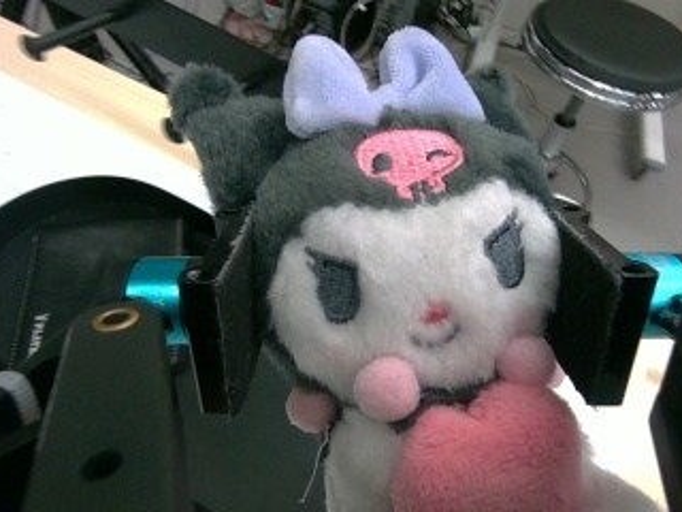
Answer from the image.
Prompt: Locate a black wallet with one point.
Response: not in the image

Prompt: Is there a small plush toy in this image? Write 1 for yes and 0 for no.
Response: 1

